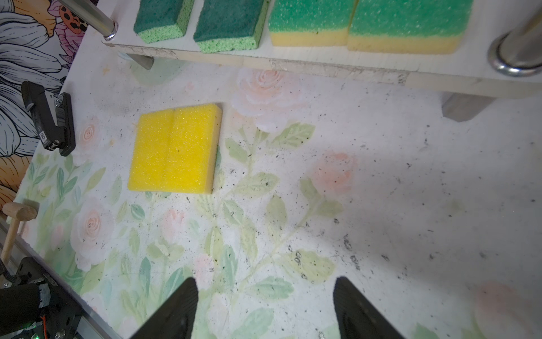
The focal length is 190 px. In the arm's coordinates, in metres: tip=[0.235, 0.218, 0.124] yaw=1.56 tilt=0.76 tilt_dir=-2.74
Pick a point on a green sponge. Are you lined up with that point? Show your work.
Green sponge: pixel (162, 18)
Going straight down, the gripper lands at: (303, 253)
Error right in the image ≈ -0.134 m
Error up in the image ≈ 0.247 m
Image right, in the arm's axes = (cos(yaw), sin(yaw)) = (cos(1.56), sin(1.56)) = (0.011, 1.000)
Image up, in the arm's axes = (-sin(yaw), cos(yaw)) = (-1.000, 0.011)
Move = error right × image right + error up × image up = -0.134 × (0.011, 1.000) + 0.247 × (-1.000, 0.011) = (-0.248, -0.131) m
Goal = tip + move = (0.235, 0.218) + (-0.248, -0.131) = (-0.013, 0.087) m
Length of the move = √((-0.248)² + (-0.131)²) = 0.280 m
Lined up (within 0.02 m)? 0.280 ≥ 0.02, so no
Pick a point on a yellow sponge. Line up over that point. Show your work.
Yellow sponge: pixel (174, 159)
Going straight down, the gripper lands at: (303, 253)
Error right in the image ≈ -0.168 m
Error up in the image ≈ 0.111 m
Image right, in the arm's axes = (cos(yaw), sin(yaw)) = (cos(1.56), sin(1.56)) = (0.011, 1.000)
Image up, in the arm's axes = (-sin(yaw), cos(yaw)) = (-1.000, 0.011)
Move = error right × image right + error up × image up = -0.168 × (0.011, 1.000) + 0.111 × (-1.000, 0.011) = (-0.113, -0.167) m
Goal = tip + move = (0.235, 0.218) + (-0.113, -0.167) = (0.122, 0.051) m
Length of the move = √((-0.113)² + (-0.167)²) = 0.202 m
Lined up to begin with (within 0.02 m)? 0.202 ≥ 0.02, so no
